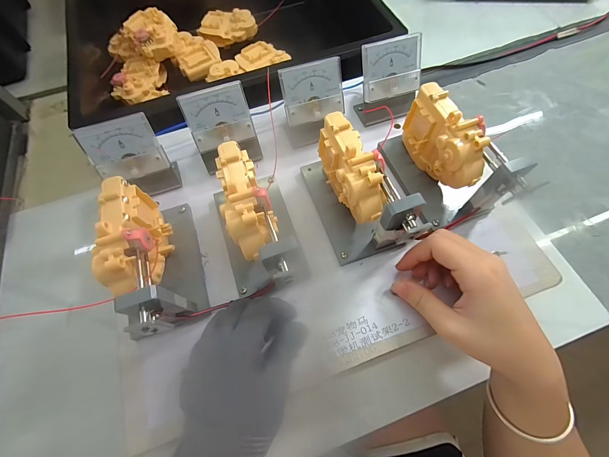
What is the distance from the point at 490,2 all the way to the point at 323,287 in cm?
65.5

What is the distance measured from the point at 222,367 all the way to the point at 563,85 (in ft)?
2.061

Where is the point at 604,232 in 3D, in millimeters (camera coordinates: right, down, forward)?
(372, 5, 349)

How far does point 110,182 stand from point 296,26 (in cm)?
55.6

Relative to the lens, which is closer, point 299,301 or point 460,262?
point 460,262

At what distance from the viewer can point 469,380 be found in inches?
11.03

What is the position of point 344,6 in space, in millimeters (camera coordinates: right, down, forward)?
(76, -426, 539)

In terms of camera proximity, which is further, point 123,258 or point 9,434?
point 9,434

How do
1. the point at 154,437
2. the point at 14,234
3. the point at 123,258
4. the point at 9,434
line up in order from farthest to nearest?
the point at 14,234
the point at 9,434
the point at 154,437
the point at 123,258

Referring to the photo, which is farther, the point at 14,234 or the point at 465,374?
the point at 14,234

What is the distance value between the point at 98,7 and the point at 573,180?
2.541 ft

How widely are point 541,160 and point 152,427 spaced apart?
1.815ft

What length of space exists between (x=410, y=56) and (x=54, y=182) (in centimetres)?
54.3

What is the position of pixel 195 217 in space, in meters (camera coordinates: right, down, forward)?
(-0.118, -0.012, 0.304)

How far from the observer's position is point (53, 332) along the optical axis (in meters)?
0.321

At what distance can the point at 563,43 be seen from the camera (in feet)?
1.601

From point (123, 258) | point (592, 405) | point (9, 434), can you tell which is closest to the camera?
point (123, 258)

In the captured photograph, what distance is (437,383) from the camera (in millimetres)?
291

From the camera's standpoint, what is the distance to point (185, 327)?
261mm

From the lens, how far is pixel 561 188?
1.244ft

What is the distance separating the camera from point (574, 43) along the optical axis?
0.484 meters

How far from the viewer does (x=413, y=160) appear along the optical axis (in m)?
0.308

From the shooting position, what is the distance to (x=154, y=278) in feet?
0.718
